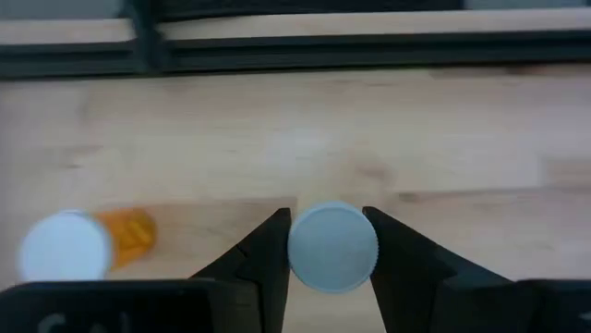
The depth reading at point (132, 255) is 20 cm.
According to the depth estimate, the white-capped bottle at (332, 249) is 9 cm from the camera.
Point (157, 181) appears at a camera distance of 23 cm.
